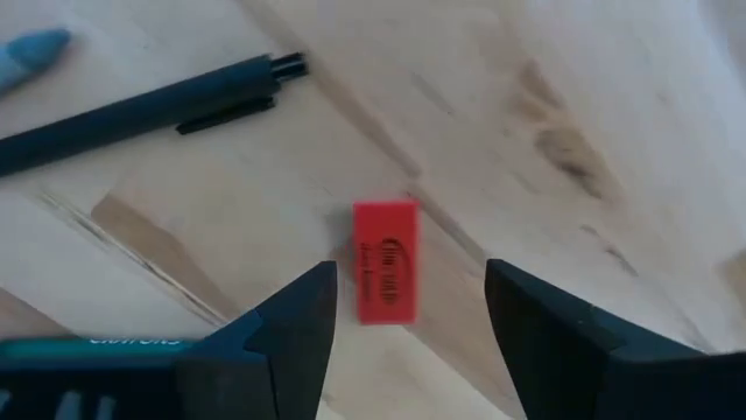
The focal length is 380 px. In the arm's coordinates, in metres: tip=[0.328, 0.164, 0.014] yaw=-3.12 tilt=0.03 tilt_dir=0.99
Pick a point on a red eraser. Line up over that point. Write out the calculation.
Red eraser: pixel (387, 261)
Spot straight below the gripper: (413, 251)
Gap right in the picture ≈ -0.008 m
Gap up in the picture ≈ -0.004 m
Picture right, in the arm's axes = (cos(yaw), sin(yaw)) = (cos(-3.12), sin(-3.12)) = (-1.000, -0.022)
Picture up, in the arm's axes = (-sin(yaw), cos(yaw)) = (0.022, -1.000)
Move = gap right · picture right + gap up · picture up = -0.008 · (-1.000, -0.022) + (-0.004) · (0.022, -1.000) = (0.008, 0.004) m
New position = tip + move = (0.328, 0.164) + (0.008, 0.004) = (0.336, 0.168) m
Distance to move = √(0.008² + 0.004²) = 0.009 m
Lined up already (within 0.02 m)? 0.009 < 0.02, so yes
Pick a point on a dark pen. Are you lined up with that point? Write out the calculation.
Dark pen: pixel (141, 111)
Spot straight below the gripper: (413, 251)
Gap right in the picture ≈ -0.079 m
Gap up in the picture ≈ 0.045 m
Picture right, in the arm's axes = (cos(yaw), sin(yaw)) = (cos(-3.12), sin(-3.12)) = (-1.000, -0.022)
Picture up, in the arm's axes = (-sin(yaw), cos(yaw)) = (0.022, -1.000)
Move = gap right · picture right + gap up · picture up = -0.079 · (-1.000, -0.022) + 0.045 · (0.022, -1.000) = (0.080, -0.043) m
New position = tip + move = (0.328, 0.164) + (0.080, -0.043) = (0.408, 0.121) m
Distance to move = √(0.080² + (-0.043)²) = 0.091 m
Lined up (within 0.02 m)? 0.091 ≥ 0.02, so no
